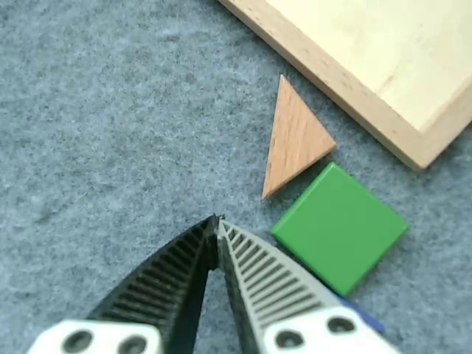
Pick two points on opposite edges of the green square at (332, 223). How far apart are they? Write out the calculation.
Physical span ~ 3.4 cm
Opposite edges: (299, 195), (377, 262)
Apparent span = sqrt((377 - 299)**2 + (262 - 195)**2) = 103 px
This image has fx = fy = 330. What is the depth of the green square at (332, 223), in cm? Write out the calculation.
Depth = focal length * physical span / apparent span = 330 * 3.4 / 103 = 10.9 cm
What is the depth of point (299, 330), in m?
0.07
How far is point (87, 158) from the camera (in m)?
0.14
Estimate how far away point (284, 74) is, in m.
0.13
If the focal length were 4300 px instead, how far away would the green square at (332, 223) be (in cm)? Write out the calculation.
Depth = focal length * physical span / apparent span = 4300 * 3.4 / 103 = 141.9 cm
